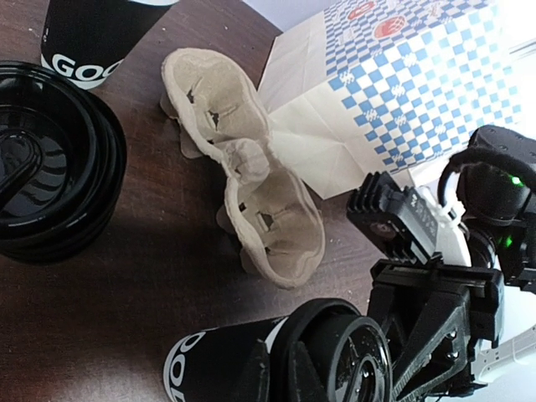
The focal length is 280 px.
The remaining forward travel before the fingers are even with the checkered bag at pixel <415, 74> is 18.5cm.
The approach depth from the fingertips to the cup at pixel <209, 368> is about 1.5cm.
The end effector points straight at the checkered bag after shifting 12.5cm to the right and 10.9cm up.
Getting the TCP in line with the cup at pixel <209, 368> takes 3.3cm to the left and 3.3cm down.
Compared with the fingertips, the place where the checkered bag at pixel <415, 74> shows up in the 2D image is higher.
